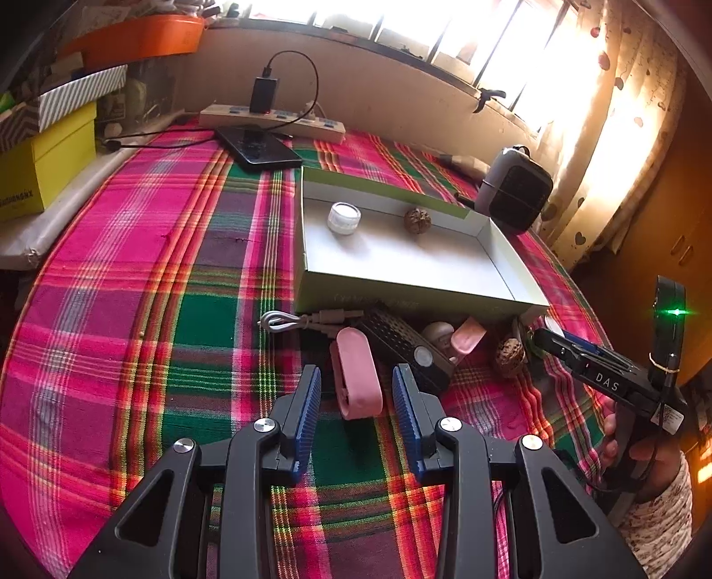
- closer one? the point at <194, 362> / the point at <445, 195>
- The nearer one is the point at <194, 362>.
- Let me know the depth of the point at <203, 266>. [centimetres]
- Approximately 16.8 cm.
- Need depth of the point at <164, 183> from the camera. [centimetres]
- It's roughly 20.9 cm from the lens.
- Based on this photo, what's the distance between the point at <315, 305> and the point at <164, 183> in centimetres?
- About 21.5 cm.
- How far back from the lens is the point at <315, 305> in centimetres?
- I'd estimate 16.0 cm.
